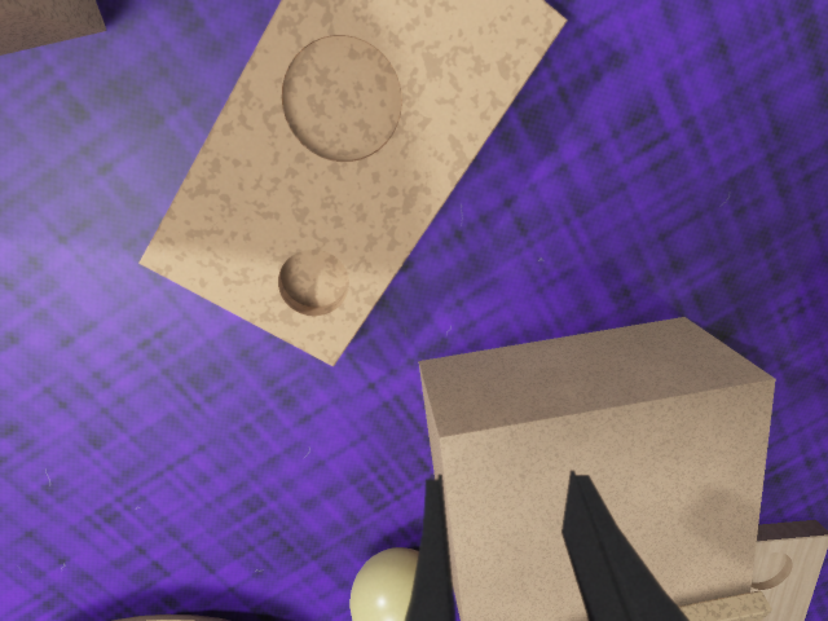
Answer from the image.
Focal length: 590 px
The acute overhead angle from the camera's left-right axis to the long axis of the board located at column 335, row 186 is 56 degrees.
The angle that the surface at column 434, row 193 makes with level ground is 0 degrees.
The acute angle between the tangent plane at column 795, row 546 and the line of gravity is 89 degrees.
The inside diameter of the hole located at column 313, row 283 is 2 centimeters.
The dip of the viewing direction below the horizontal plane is 68 degrees.
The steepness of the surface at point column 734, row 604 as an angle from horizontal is 67 degrees.
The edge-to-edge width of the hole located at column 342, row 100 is 3 centimeters.
